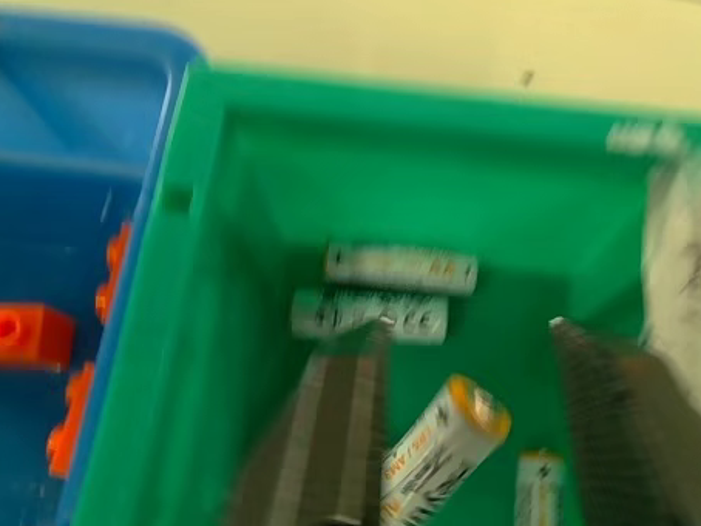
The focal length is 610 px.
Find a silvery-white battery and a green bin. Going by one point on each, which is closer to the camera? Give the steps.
Silvery-white battery: at (409, 269), depth ≈ 20.1 cm
Green bin: at (286, 165), depth ≈ 15.8 cm
Comparison: 15.8 < 20.1
Closer: green bin
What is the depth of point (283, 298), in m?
0.198
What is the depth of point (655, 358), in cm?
7.7
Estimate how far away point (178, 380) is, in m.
0.128
